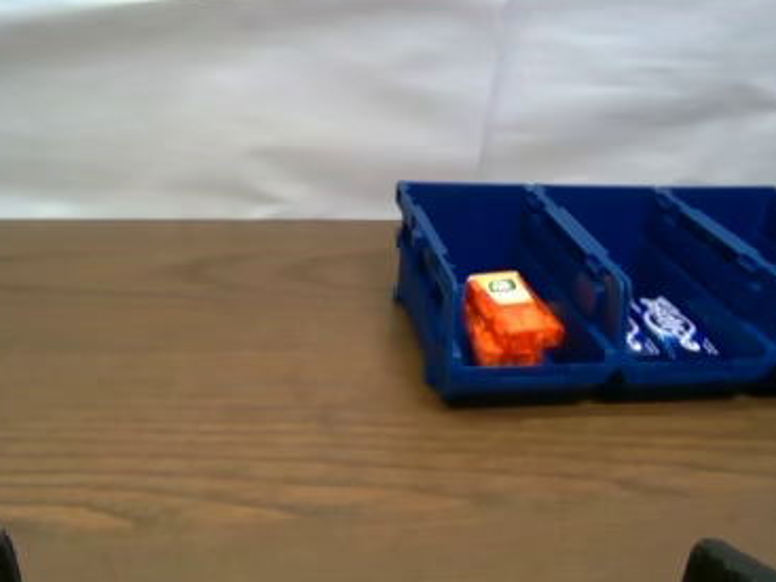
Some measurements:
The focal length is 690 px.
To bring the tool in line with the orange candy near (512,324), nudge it right.
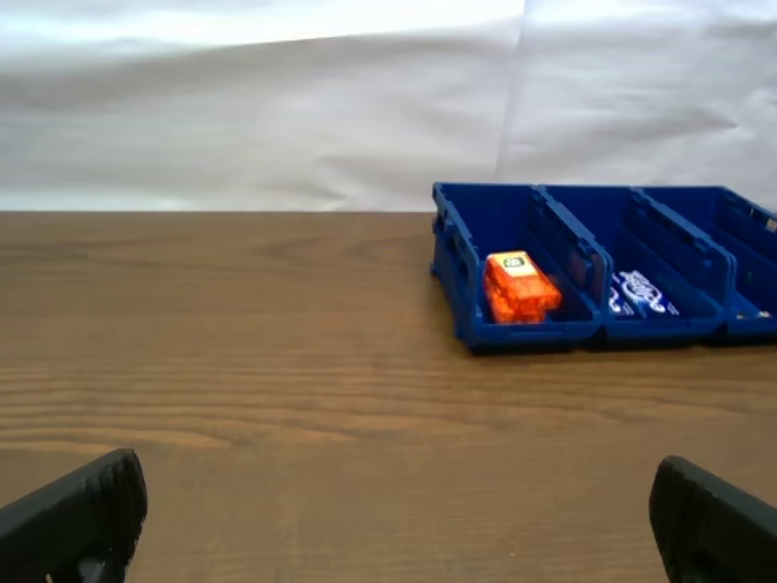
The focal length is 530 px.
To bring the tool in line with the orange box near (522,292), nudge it right.
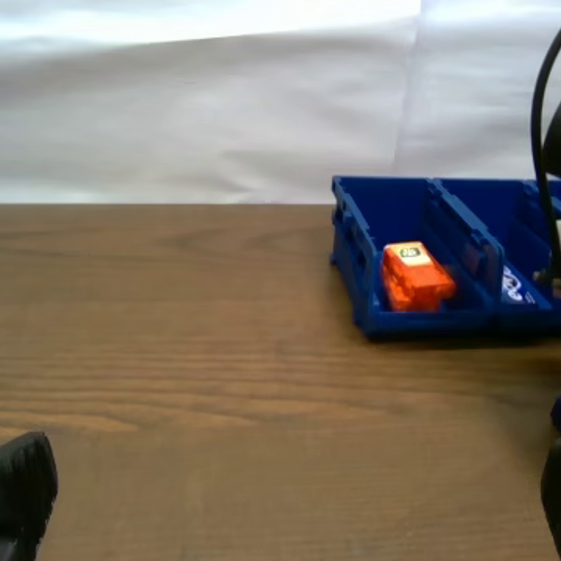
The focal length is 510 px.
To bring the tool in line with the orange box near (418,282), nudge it right.
